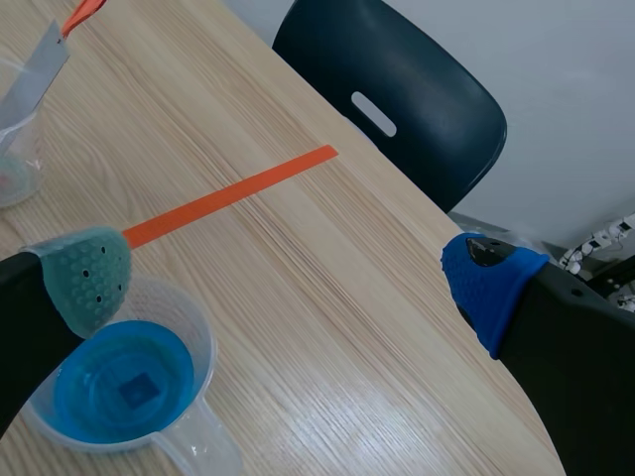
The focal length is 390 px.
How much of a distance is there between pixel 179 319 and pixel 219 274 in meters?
0.098

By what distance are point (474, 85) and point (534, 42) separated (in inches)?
25.79

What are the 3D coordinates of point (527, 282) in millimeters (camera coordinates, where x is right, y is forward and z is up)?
(44, 83, -10)

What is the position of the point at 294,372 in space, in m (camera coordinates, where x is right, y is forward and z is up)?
(-0.024, 0.320, -0.113)

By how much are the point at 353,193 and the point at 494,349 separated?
38.0 centimetres

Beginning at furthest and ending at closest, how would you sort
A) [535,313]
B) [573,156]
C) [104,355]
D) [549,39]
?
[573,156]
[549,39]
[104,355]
[535,313]

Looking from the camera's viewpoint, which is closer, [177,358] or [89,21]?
[177,358]

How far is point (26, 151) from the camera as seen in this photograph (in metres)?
0.281

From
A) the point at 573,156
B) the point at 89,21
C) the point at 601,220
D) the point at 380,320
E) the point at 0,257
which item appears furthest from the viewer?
the point at 601,220

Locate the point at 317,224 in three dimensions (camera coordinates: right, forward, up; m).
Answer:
(-0.006, 0.420, 0.012)

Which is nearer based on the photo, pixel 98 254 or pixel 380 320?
pixel 98 254

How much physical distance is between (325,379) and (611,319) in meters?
0.287

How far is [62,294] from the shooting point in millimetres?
85

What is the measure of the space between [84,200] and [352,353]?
0.274 m

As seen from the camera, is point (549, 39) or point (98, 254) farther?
point (549, 39)

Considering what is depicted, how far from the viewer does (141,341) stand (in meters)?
0.270

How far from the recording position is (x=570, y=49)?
1.061 m

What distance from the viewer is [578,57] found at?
1076mm

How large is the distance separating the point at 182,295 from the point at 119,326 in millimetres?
66

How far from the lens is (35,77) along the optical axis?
0.269 metres

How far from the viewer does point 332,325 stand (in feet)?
1.171

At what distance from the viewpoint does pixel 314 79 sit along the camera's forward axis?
71.4 cm

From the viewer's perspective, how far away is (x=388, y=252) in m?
0.434
